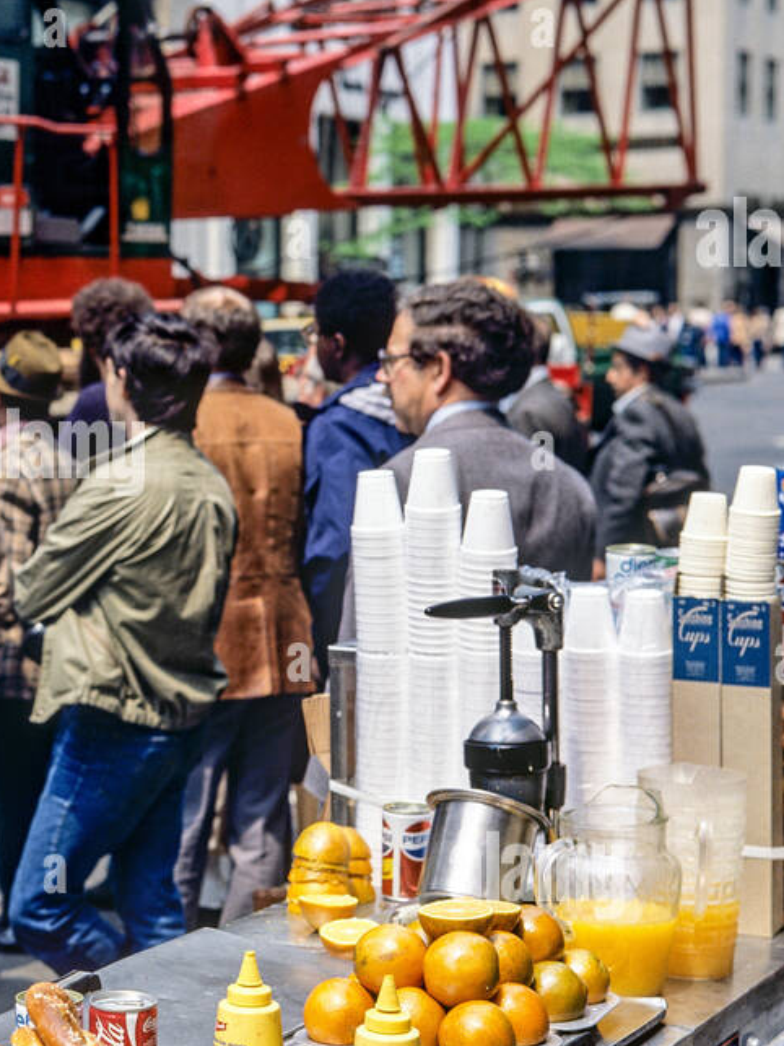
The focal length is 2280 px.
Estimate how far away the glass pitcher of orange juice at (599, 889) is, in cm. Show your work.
Edges: (615, 784), (616, 994)
Actual size ≈ 33.0 cm
Size in pixels = √((616 - 615)² + (994 - 784)²) = 210 px
Depth = focal length × actual size / size in pixels = 2280 × 33.0 / 210 = 358.3 cm
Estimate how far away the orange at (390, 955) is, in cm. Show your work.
Edges: (354, 959), (424, 959)
Actual size ≈ 10.2 cm
Size in pixels = 424 - 354 = 70 px
Depth = focal length × actual size / size in pixels = 2280 × 10.2 / 70 = 332.2 cm
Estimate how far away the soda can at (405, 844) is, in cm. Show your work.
Edges: (405, 800), (403, 901)
Actual size ≈ 17.3 cm
Size in pixels = √((405 - 403)² + (901 - 800)²) = 101 px
Depth = focal length × actual size / size in pixels = 2280 × 17.3 / 101 = 390.5 cm
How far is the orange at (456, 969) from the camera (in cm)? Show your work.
Edges: (452, 931), (452, 1008)
Actual size ≈ 10.8 cm
Size in pixels = 1008 - 931 = 77 px
Depth = focal length × actual size / size in pixels = 2280 × 10.8 / 77 = 319.8 cm
